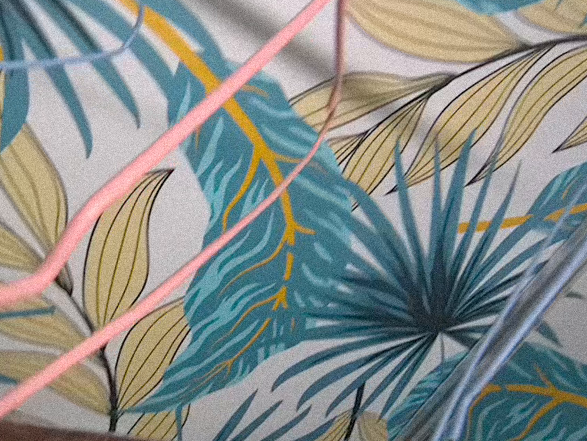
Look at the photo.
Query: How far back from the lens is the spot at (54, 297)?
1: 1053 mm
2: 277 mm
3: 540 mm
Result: 3
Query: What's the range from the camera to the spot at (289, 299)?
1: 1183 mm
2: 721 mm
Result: 2
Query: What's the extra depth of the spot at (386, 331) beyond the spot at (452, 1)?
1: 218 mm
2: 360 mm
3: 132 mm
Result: 1
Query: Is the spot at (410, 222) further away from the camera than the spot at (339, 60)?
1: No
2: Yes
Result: 2
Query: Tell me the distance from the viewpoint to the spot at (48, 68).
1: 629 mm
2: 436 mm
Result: 2
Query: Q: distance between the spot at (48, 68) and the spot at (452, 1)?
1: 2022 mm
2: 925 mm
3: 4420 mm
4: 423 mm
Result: 4
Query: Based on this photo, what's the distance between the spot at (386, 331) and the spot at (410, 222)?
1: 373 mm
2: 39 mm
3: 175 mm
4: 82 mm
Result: 3
